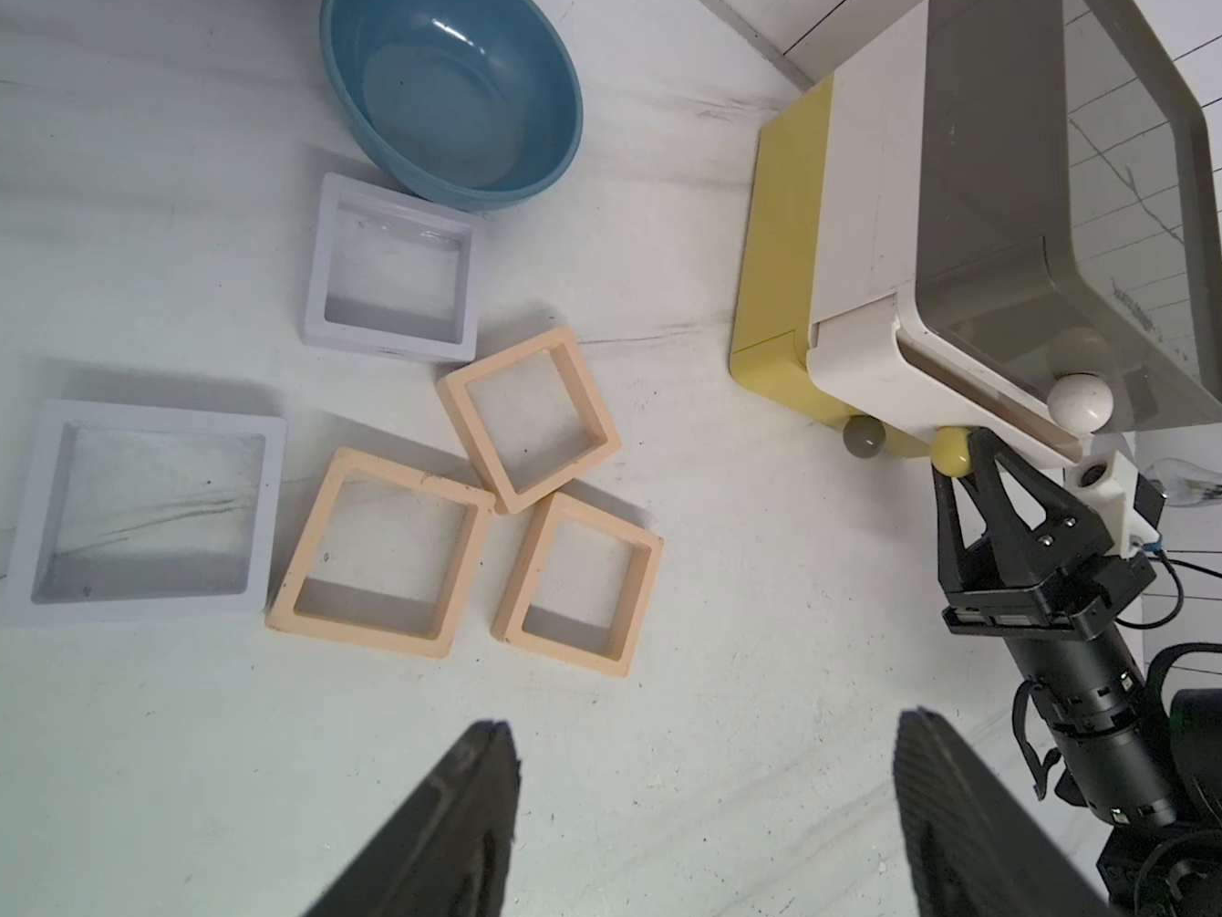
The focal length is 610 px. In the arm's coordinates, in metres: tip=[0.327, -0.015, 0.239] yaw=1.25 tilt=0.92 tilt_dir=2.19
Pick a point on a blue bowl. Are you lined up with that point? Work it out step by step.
Blue bowl: at (450, 67)
Where the gripper would land, going straight down: (372, 614)
Offset right in the picture ≈ 0.007 m
Offset up in the picture ≈ 0.254 m
Picture right, in the arm's axes = (cos(yaw), sin(yaw)) = (cos(1.25), sin(1.25)) = (0.315, 0.949)
Picture up, in the arm's axes = (-sin(yaw), cos(yaw)) = (-0.949, 0.315)
Move = offset right * picture right + offset up * picture up = 0.007 * (0.315, 0.949) + 0.254 * (-0.949, 0.315) = (-0.239, 0.087) m
Goal = tip + move = (0.327, -0.015) + (-0.239, 0.087) = (0.088, 0.072) m
Length of the move = sqrt((-0.239)^2 + 0.087^2) = 0.254 m
Lined up (within 0.02 m)? 0.254 >= 0.02, so no
